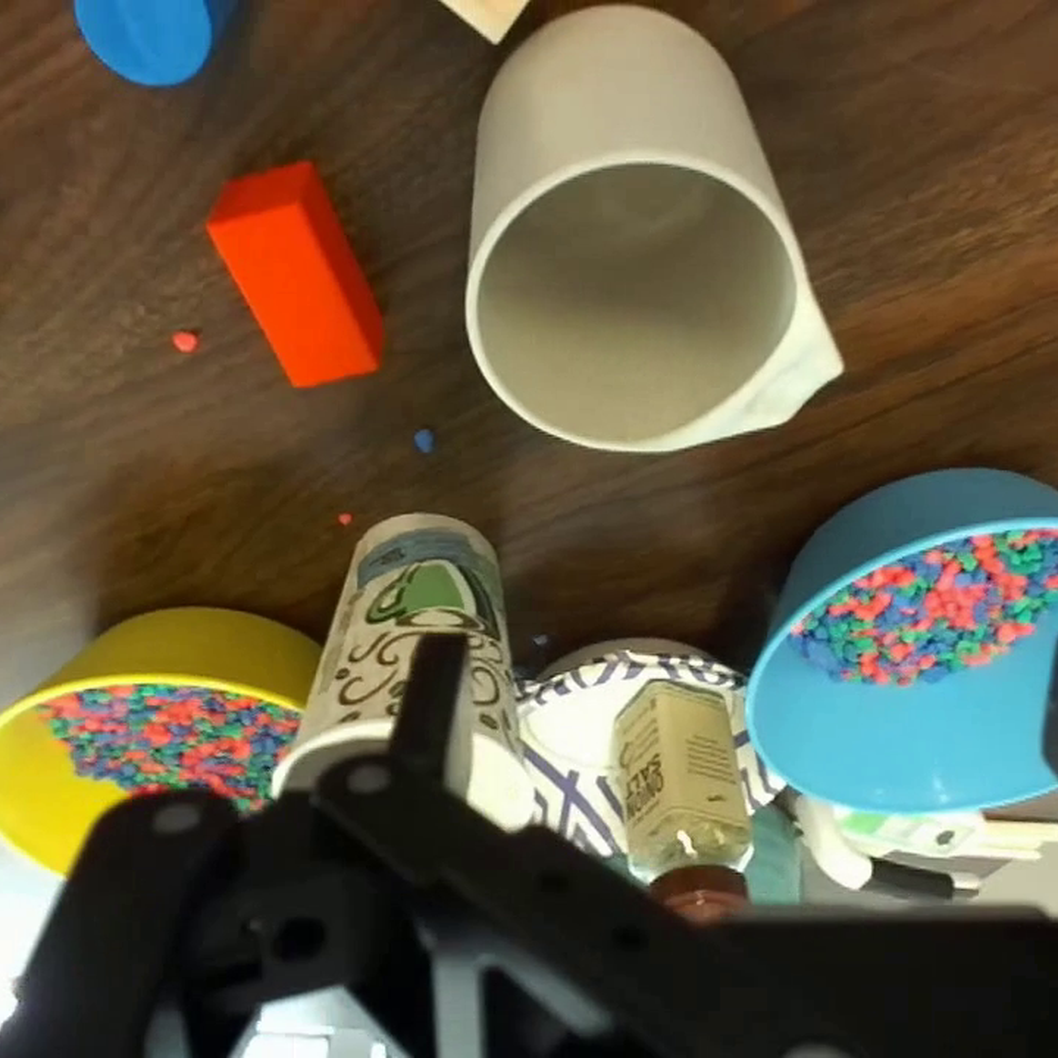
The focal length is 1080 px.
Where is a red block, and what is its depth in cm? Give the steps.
Pixel: (278, 232)
Edge pixels: (250, 176), (343, 376)
Size in the image = sqrt((343 - 250)**2 + (376 - 176)**2) = 221 px
Actual size ~ 6.5 cm
Distance = focal length * actual size / size in the image = 1080 * 6.5 / 221 = 31.8 cm
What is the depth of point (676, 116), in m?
0.26
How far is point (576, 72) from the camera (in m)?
0.27
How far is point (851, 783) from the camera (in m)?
0.46
